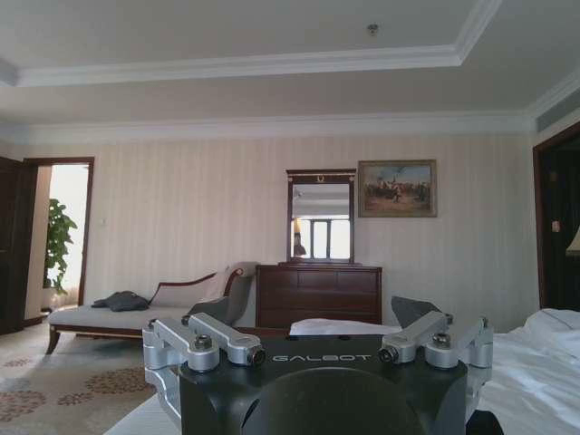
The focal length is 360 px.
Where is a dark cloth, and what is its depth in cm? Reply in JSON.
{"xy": [121, 301], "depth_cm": 340.5}
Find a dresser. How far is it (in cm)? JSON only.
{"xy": [296, 292], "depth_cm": 324.9}
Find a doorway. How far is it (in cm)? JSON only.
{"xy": [57, 267], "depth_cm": 445.2}
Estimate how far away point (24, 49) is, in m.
2.840
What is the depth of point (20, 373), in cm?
268.4
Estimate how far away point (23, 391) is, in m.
2.384
